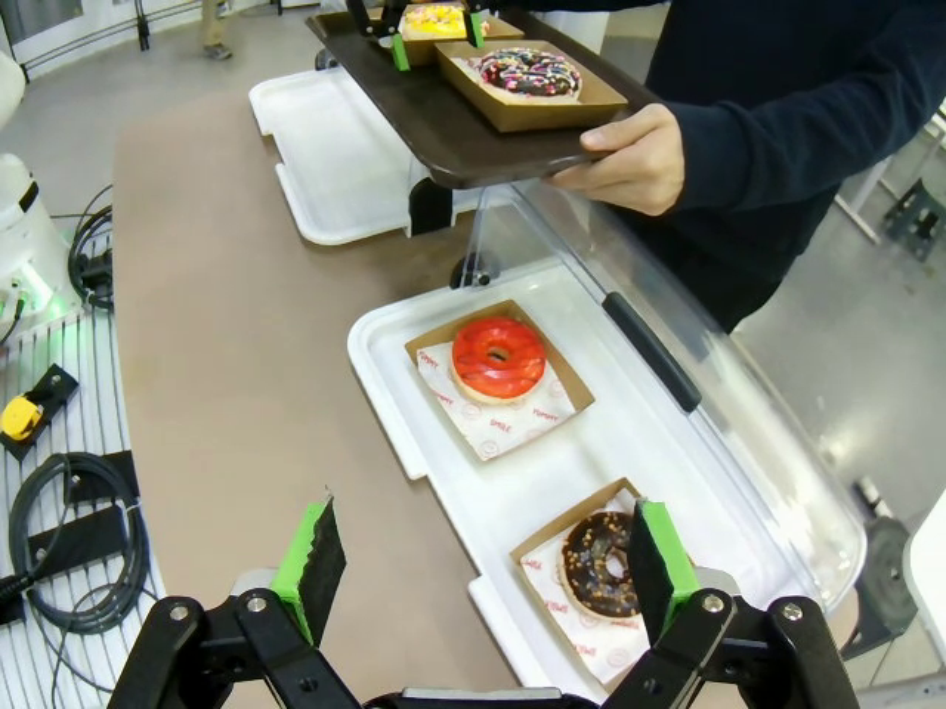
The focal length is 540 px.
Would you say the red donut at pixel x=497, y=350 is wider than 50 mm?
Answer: Yes
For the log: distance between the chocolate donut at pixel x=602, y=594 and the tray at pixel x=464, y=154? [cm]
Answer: 35.5 cm
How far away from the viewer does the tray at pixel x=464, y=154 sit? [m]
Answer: 0.373 m
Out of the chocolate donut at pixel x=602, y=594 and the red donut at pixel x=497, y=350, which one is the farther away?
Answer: The red donut
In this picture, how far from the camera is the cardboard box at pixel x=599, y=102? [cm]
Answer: 41.1 cm
